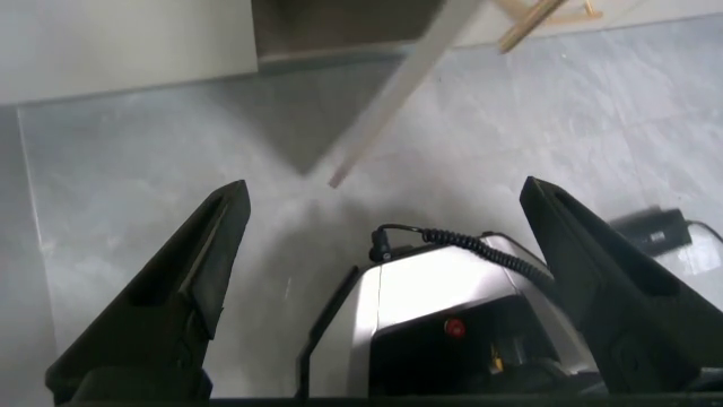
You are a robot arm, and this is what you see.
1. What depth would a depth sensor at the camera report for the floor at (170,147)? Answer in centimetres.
approximately 72.9 cm
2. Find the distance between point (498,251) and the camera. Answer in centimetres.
approximately 57.9 cm
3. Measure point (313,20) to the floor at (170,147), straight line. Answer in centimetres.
approximately 36.9 cm
